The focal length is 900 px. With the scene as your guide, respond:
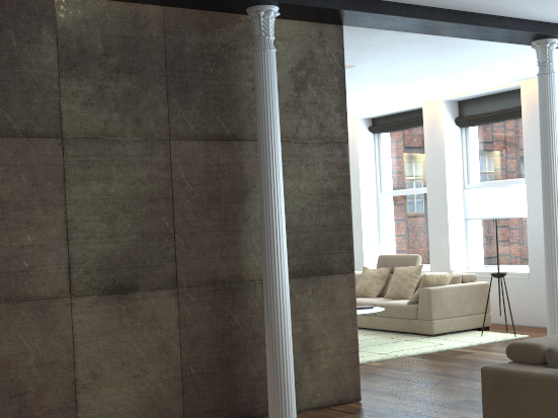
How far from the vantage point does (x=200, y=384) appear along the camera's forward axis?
20.1ft

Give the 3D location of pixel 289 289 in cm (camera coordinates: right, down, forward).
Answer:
(7, 59, 657)

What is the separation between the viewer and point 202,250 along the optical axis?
618 centimetres

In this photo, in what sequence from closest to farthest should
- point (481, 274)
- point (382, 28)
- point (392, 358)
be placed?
point (382, 28) < point (392, 358) < point (481, 274)

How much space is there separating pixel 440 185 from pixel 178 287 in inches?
273

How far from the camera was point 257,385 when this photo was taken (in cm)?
638

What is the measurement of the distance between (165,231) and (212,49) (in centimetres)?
133

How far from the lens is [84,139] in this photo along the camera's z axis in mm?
5742

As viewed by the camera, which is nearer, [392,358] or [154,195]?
[154,195]

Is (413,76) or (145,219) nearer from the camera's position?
(145,219)

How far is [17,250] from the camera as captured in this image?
546cm

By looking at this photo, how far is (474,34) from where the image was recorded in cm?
751

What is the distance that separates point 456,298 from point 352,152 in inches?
153

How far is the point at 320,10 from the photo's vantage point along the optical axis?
6408 millimetres

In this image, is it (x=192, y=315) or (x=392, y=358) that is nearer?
(x=192, y=315)

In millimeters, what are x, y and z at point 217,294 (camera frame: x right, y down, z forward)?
(-430, 592, 6227)

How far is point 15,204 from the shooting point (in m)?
5.47

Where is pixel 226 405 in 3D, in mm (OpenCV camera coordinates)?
(-368, 1372, 6223)

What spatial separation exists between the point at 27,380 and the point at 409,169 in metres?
8.79

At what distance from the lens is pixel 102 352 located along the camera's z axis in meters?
5.73

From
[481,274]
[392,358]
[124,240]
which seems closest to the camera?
[124,240]

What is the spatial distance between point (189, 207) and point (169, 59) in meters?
1.01

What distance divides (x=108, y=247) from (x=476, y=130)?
7.58 m
